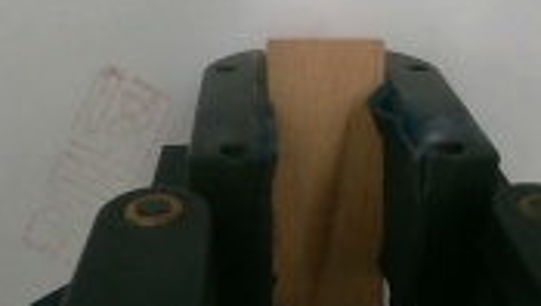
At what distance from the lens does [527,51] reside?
0.353 feet

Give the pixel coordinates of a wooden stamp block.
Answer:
(329,168)

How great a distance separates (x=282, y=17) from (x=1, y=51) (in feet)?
0.147

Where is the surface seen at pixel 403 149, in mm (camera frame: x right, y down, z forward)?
(17, 0, 85)

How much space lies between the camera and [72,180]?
0.108m

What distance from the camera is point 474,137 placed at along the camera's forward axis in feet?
0.268

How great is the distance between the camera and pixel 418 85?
3.65 inches

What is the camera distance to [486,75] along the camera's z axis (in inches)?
4.24

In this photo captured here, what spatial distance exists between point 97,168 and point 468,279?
2.34 inches

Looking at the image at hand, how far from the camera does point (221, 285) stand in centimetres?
8.3

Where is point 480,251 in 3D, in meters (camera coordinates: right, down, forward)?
(0.026, 0.012, 0.081)

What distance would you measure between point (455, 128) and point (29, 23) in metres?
0.068

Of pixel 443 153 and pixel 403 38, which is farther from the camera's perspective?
pixel 403 38

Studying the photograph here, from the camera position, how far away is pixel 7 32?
10.7 centimetres

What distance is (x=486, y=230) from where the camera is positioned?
0.258ft

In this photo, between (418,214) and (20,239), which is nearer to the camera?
(418,214)
